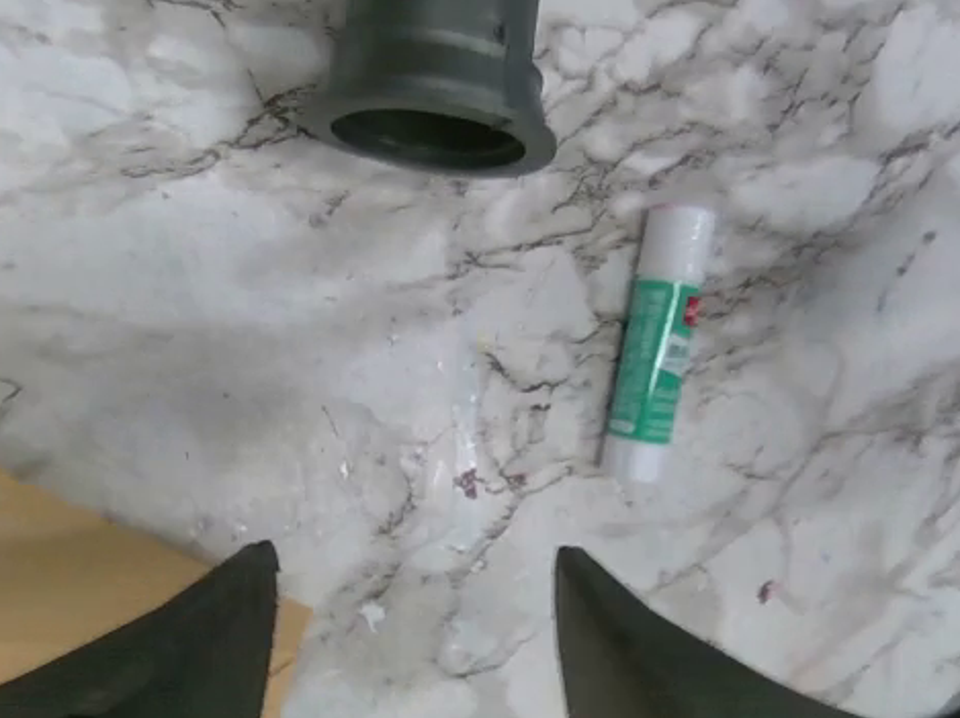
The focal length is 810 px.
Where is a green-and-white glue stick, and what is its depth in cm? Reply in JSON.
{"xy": [670, 273], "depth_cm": 23.4}
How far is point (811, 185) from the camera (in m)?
0.280
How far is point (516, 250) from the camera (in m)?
0.225
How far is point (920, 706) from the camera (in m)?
0.408
